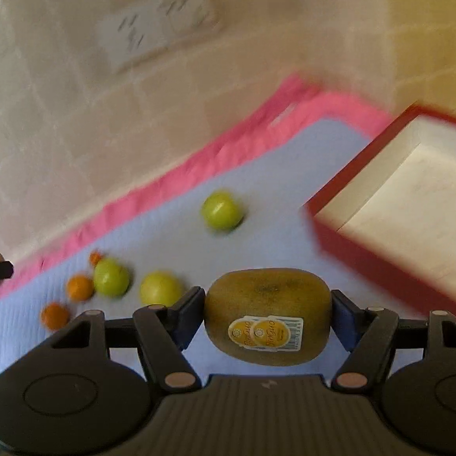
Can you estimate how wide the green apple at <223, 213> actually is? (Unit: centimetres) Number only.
4.5
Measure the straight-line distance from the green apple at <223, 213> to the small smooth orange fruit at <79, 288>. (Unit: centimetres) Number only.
21.3
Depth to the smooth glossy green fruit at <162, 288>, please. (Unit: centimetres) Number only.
27.5
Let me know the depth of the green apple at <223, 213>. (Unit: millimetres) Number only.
342
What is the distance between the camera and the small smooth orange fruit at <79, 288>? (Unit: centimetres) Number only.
31.5
